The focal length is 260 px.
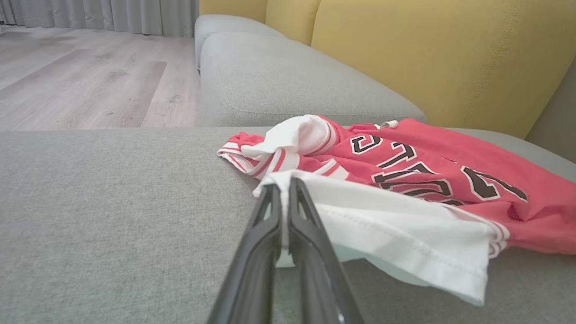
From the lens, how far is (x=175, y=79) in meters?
1.662

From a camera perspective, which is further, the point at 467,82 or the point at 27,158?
the point at 467,82

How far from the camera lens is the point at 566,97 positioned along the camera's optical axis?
2.237 ft

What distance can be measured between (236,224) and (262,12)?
2.642 metres

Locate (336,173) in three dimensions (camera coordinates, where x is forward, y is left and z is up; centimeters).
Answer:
(20.3, -3.7, -0.9)

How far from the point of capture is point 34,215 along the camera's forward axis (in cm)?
17.4

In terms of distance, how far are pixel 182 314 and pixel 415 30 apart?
91.9 cm

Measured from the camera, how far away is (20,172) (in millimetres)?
214

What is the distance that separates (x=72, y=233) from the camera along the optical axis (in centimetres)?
16.6

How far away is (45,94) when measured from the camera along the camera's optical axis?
121.5 cm

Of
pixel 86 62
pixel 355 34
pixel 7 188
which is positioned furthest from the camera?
pixel 86 62

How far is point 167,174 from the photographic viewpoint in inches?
9.20

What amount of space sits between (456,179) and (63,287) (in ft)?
0.960

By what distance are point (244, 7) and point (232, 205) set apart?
8.570 feet

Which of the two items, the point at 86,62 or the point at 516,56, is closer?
the point at 516,56

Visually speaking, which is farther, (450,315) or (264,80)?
(264,80)

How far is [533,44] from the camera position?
578 millimetres

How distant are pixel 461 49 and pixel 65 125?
1.358 metres

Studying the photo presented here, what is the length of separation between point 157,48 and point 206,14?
585 millimetres

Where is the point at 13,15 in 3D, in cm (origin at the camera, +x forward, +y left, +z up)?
(249.6, 282.6, 150.8)

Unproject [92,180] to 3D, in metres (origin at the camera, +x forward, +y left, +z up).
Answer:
(0.215, 0.164, -0.016)

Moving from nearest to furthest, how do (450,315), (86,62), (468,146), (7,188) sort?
(450,315), (7,188), (468,146), (86,62)

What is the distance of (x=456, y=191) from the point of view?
230 mm
